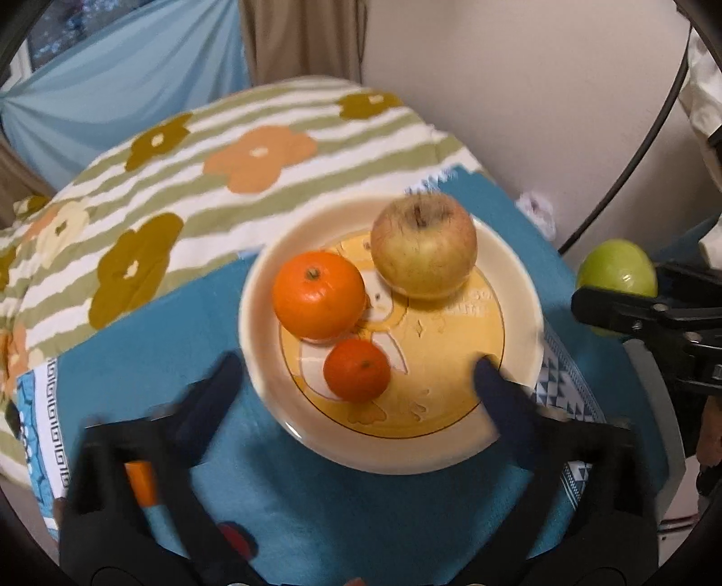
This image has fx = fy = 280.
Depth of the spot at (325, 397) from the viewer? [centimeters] 15.7 cm
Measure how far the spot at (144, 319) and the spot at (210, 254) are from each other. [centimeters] 28.1 cm
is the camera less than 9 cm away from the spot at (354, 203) no
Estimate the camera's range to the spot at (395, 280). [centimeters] 16.5 cm
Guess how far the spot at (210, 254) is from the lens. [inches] 17.5 in
